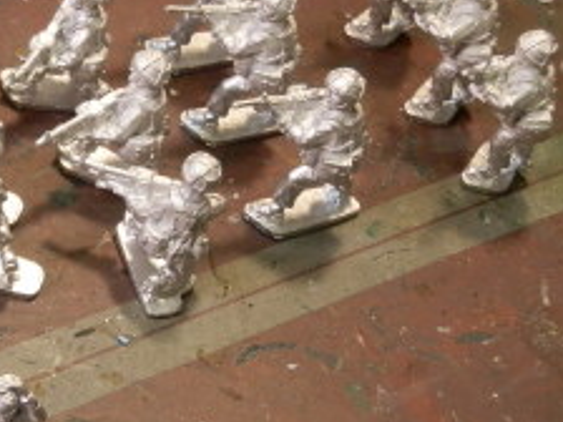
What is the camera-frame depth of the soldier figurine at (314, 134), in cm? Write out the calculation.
Edges: (335, 68), (319, 229)
Physical size across the line of sight ≈ 2.0 cm
Apparent size = sqrt((335 - 319)^2 + (229 - 68)^2) = 162 px
Focal length ≈ 2370 px
Depth = focal length * physical size / apparent size = 2370 * 2.0 / 162 = 29.3 cm
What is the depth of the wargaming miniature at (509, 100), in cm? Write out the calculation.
Edges: (523, 32), (502, 194)
Physical size across the line of sight ≈ 2.1 cm
Apparent size = sqrt((523 - 502)^2 + (194 - 32)^2) = 163 px
Depth = focal length * physical size / apparent size = 2370 * 2.1 / 163 = 30.5 cm
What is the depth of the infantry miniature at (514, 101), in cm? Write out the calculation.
Edges: (523, 32), (502, 194)
Physical size across the line of sight ≈ 2.1 cm
Apparent size = sqrt((523 - 502)^2 + (194 - 32)^2) = 163 px
Depth = focal length * physical size / apparent size = 2370 * 2.1 / 163 = 30.5 cm
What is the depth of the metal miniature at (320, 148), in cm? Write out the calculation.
Edges: (331, 70), (316, 230)
Physical size across the line of sight ≈ 2.0 cm
Apparent size = sqrt((331 - 316)^2 + (230 - 70)^2) = 161 px
Depth = focal length * physical size / apparent size = 2370 * 2.0 / 161 = 29.4 cm
